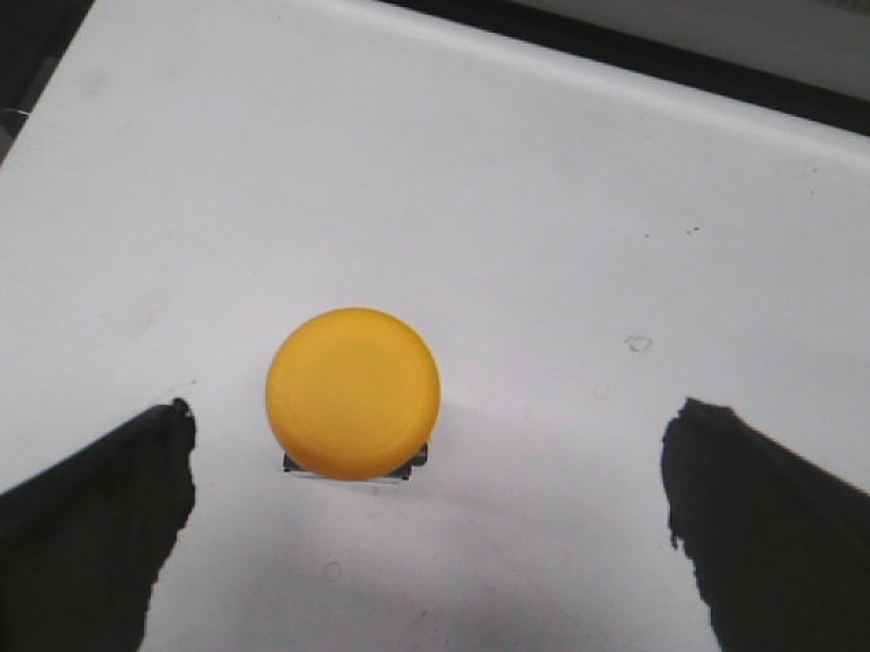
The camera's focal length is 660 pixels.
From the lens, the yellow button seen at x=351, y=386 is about 14.5 cm away.
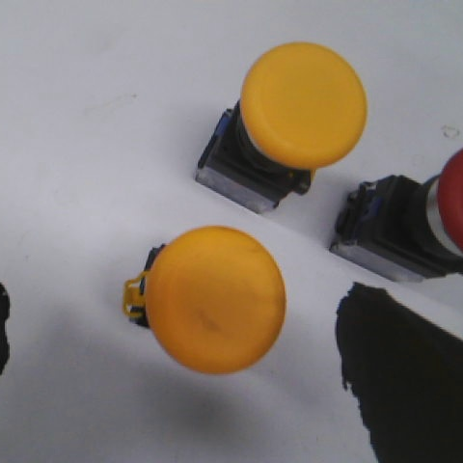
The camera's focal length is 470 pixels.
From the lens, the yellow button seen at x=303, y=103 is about 13.9 cm away.
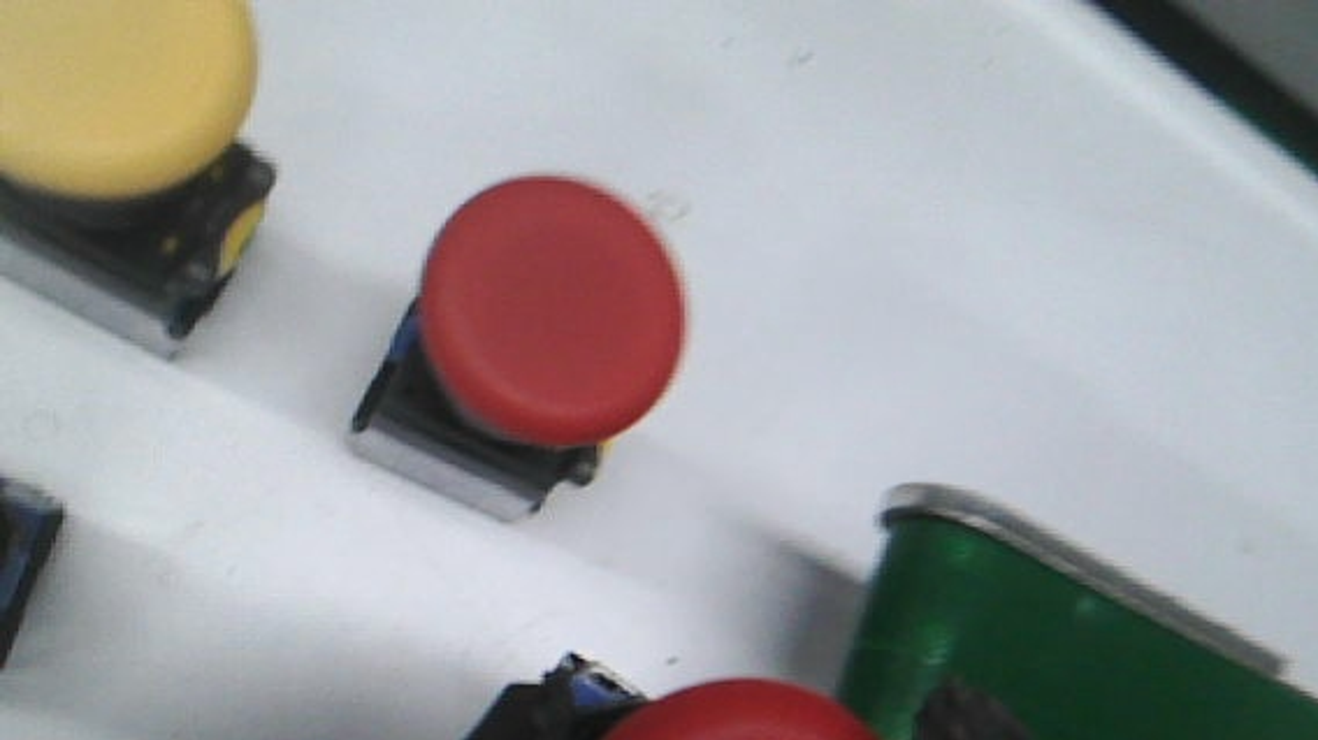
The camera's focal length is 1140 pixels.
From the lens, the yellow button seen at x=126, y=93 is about 14.2 cm away.
